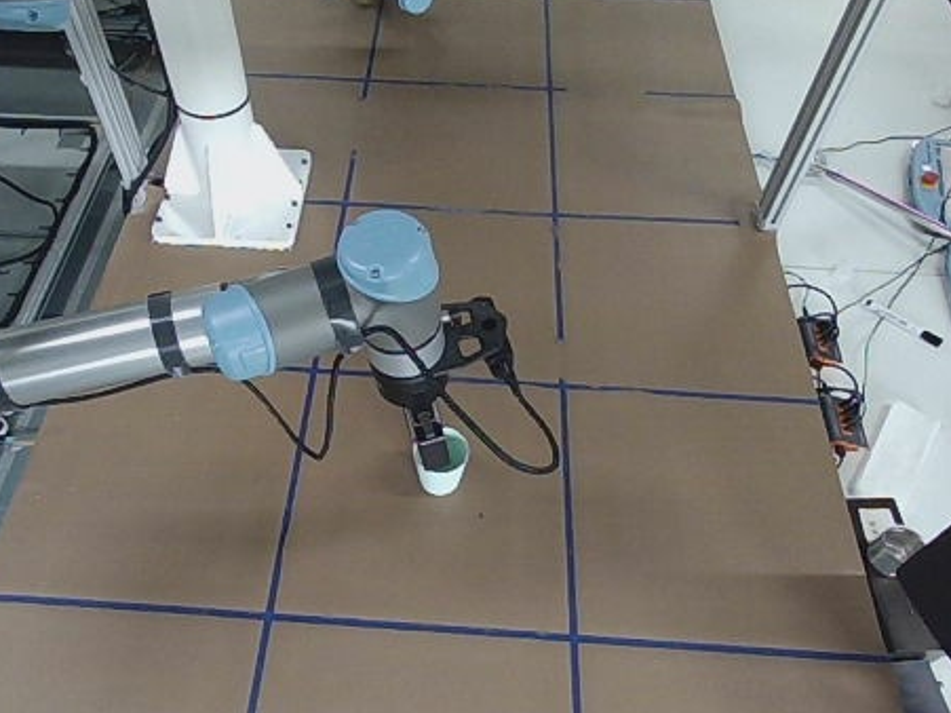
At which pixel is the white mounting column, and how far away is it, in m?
(222, 180), 1.360 m
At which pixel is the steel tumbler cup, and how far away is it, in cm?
(890, 549), 108.8 cm
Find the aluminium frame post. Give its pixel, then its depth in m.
(850, 62), 1.148 m
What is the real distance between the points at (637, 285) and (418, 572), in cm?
65.7
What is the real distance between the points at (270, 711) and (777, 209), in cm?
116.8
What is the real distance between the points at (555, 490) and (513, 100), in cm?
95.7
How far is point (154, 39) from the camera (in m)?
1.184
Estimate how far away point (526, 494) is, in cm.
112.7
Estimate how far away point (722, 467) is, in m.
1.156
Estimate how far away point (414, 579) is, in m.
1.053
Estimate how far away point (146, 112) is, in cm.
137.7
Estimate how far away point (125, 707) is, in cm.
95.8
